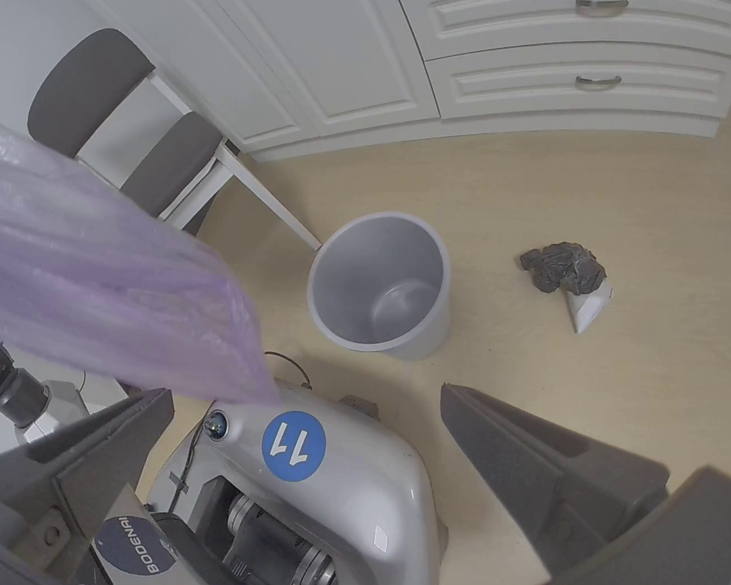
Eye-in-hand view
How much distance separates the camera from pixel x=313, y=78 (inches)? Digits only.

25.4

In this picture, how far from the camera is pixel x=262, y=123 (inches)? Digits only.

33.3

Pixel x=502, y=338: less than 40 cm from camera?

No

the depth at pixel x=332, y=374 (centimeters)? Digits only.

66.1

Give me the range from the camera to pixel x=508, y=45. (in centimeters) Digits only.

46.0

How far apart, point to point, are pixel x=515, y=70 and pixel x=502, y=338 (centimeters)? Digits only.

57.3

